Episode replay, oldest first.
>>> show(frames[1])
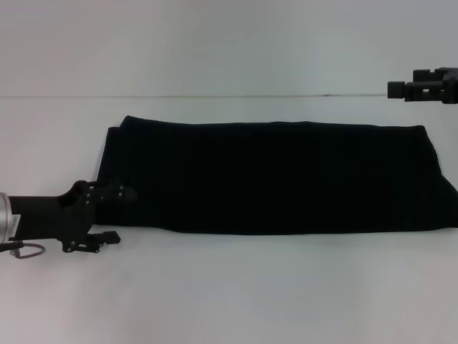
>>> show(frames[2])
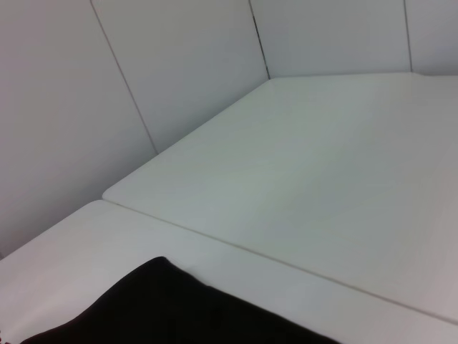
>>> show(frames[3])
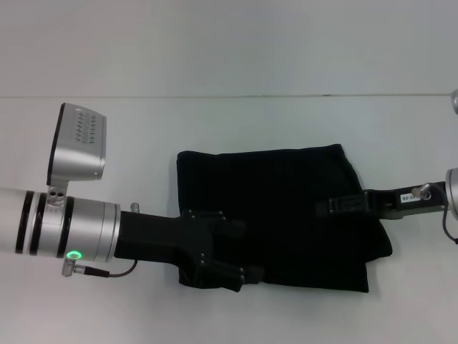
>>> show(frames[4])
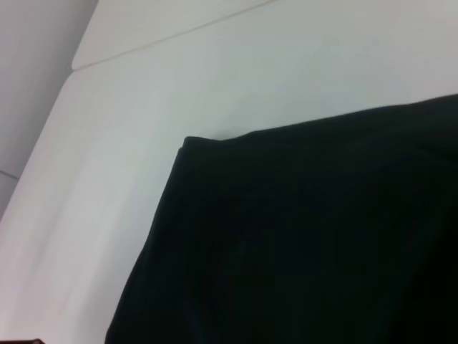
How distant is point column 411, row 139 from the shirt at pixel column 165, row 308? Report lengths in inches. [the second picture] Best guess: 18.0 inches.
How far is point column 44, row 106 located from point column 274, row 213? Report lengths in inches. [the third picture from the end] That's roughly 20.4 inches.
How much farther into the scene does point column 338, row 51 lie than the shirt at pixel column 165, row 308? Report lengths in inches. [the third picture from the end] Point column 338, row 51 is 18.8 inches farther back.
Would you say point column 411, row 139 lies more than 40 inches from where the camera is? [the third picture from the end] no
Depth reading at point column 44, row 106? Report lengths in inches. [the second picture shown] About 33.7 inches from the camera.
